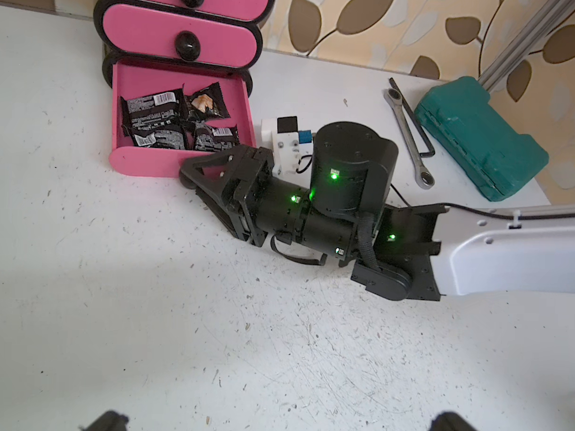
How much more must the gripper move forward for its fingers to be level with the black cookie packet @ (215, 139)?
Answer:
37.1 centimetres
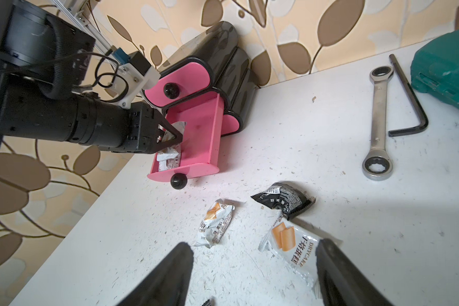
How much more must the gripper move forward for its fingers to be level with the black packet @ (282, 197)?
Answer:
13.0 centimetres
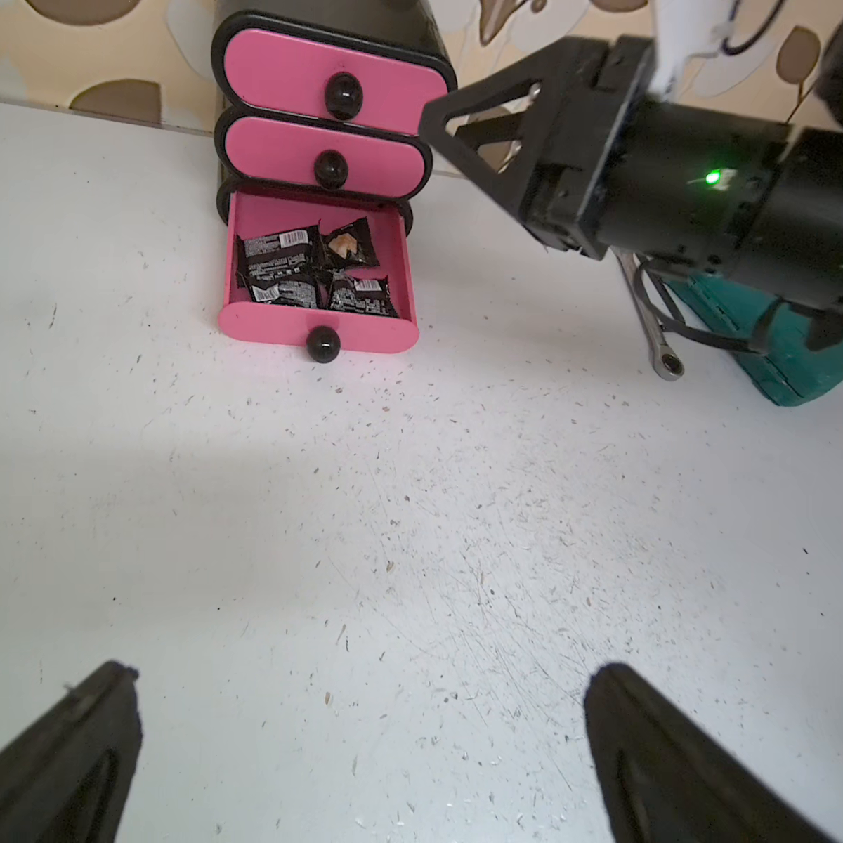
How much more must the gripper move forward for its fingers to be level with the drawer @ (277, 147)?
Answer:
39.9 centimetres
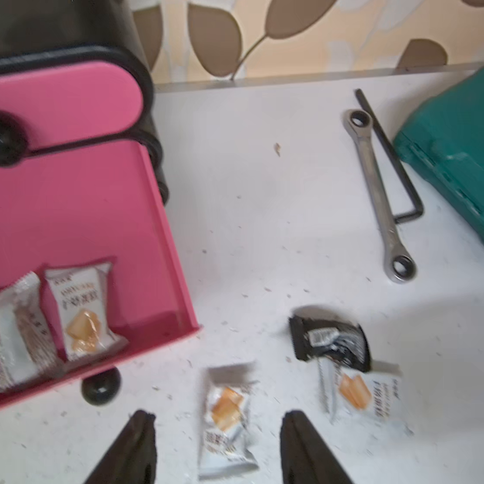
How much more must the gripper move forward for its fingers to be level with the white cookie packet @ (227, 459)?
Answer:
8.4 centimetres
